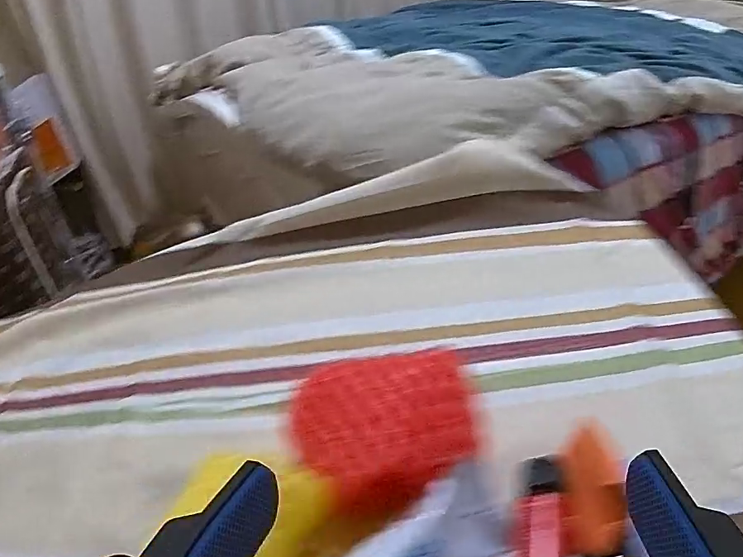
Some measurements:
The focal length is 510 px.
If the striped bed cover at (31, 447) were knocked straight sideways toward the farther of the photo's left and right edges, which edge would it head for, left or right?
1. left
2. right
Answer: 2.
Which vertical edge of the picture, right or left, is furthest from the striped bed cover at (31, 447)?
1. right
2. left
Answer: 1.
